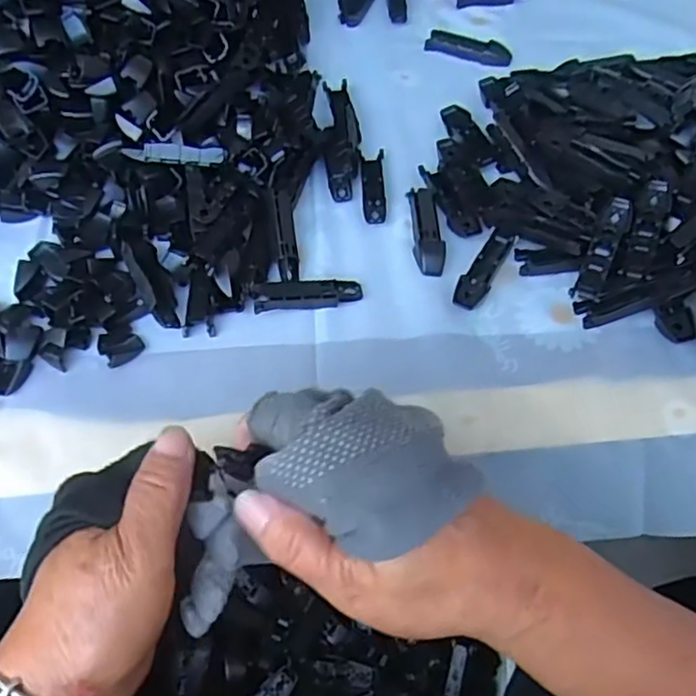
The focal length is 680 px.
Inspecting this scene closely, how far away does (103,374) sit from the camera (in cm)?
38.5

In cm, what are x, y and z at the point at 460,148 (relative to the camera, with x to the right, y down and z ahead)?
(7.9, -14.0, 47.5)

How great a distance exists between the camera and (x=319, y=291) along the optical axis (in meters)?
0.406

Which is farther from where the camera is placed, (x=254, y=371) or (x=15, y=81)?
(x=15, y=81)

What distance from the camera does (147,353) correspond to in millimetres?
395

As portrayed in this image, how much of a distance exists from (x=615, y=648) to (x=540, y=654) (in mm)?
30

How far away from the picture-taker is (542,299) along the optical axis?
41.5 cm

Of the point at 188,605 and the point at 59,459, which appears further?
the point at 59,459

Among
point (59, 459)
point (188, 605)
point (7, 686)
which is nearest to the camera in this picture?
point (7, 686)

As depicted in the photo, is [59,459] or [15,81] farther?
[15,81]

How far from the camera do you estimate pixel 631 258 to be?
1.300ft

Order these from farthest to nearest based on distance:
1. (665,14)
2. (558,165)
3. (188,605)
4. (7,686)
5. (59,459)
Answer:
(665,14)
(558,165)
(59,459)
(188,605)
(7,686)

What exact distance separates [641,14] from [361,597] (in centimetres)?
56.6

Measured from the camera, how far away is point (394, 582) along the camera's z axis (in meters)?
0.248

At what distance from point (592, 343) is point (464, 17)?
32.6 cm

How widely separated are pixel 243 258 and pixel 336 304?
0.065 metres

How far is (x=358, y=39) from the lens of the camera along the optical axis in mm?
554

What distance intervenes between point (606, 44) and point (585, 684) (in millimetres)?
500

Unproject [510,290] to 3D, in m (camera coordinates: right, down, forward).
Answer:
(0.101, -0.036, 0.419)

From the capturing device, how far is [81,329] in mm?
390

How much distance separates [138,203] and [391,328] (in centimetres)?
18.8

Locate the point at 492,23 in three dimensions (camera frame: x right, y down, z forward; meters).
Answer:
(0.120, -0.270, 0.561)

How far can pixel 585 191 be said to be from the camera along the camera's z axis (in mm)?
426
